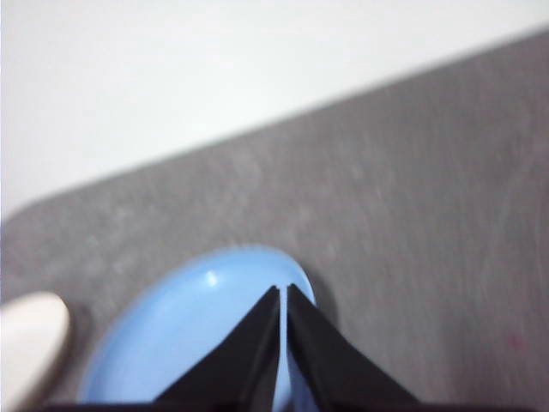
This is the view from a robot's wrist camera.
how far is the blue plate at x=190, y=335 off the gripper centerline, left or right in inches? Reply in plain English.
Roughly 3.2 inches to the left.
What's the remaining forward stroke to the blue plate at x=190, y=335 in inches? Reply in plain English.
Around 6.8 inches to go.
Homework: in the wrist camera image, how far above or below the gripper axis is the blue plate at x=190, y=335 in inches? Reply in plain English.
Nudge it 6.2 inches down.
